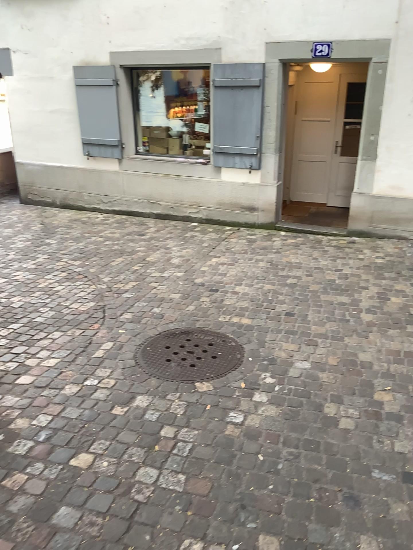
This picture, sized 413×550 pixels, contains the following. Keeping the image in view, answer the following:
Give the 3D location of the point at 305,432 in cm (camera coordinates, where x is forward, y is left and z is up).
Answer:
(230, -50, -82)

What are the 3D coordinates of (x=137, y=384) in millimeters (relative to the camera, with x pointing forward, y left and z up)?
(2750, 408, -696)

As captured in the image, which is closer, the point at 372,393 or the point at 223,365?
the point at 372,393

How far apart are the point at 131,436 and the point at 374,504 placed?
1.15m

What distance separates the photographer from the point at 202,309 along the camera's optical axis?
3.78m

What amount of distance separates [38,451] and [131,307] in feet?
5.76

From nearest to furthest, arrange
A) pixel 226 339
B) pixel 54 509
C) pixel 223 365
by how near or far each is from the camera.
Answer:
pixel 54 509
pixel 223 365
pixel 226 339

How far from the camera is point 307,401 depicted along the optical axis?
2.54 metres

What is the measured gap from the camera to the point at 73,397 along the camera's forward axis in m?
2.63

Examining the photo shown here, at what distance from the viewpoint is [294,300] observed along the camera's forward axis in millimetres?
3865

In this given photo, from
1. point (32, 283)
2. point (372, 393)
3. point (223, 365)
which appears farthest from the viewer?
point (32, 283)

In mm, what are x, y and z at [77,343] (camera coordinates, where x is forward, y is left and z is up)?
(3285, 920, -538)

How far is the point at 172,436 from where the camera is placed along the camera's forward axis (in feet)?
7.50

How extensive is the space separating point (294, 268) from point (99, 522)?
325 cm

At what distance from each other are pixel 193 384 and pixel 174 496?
2.83 ft

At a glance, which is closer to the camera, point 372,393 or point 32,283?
point 372,393

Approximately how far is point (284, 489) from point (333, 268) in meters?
2.94

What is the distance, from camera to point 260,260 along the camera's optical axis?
4.91 m

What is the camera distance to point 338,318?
11.6 feet

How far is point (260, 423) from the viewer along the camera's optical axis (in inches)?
93.3

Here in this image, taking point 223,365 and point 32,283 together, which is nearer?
point 223,365

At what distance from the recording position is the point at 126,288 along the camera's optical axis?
428cm

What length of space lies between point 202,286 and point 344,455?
2.36 metres
